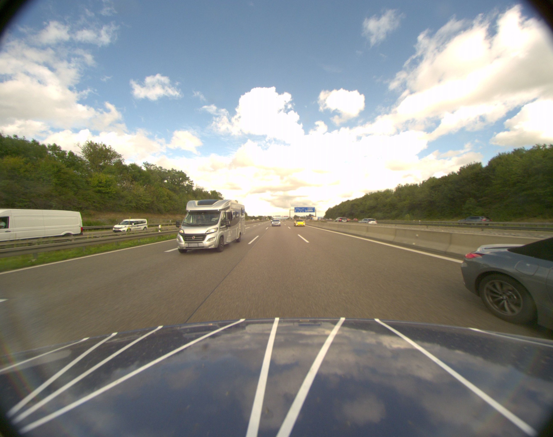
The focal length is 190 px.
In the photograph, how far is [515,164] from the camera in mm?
39370

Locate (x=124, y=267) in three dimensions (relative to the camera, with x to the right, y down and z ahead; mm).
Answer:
(-5814, 1772, 7391)

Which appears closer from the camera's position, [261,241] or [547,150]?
[261,241]

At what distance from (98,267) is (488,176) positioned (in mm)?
72983

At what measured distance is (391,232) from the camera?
11.4 meters

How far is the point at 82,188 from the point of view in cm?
3036

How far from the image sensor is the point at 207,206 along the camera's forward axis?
11.6m

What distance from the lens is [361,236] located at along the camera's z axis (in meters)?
14.9

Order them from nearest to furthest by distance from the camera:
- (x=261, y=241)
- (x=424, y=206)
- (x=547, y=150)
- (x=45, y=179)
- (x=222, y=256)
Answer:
1. (x=222, y=256)
2. (x=261, y=241)
3. (x=45, y=179)
4. (x=547, y=150)
5. (x=424, y=206)

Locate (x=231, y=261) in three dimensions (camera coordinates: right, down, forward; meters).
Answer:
(-1.85, 1.65, 7.84)

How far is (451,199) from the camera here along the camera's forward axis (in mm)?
56422

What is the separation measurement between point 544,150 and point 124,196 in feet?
280

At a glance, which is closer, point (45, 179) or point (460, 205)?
point (45, 179)

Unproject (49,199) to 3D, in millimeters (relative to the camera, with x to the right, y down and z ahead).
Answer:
(-28659, -2624, 24356)

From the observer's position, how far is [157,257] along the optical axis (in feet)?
30.1

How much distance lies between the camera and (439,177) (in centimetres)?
6537

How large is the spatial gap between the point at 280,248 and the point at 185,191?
2785 inches

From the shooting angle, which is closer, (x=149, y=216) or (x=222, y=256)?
(x=222, y=256)

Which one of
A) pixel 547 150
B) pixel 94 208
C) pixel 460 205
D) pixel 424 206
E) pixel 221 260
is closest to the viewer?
pixel 221 260

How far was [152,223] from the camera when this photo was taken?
41.5 meters

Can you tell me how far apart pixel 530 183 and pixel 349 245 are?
170 feet

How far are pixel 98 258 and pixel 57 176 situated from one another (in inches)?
1192

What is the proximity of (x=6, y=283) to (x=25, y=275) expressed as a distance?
1034 millimetres
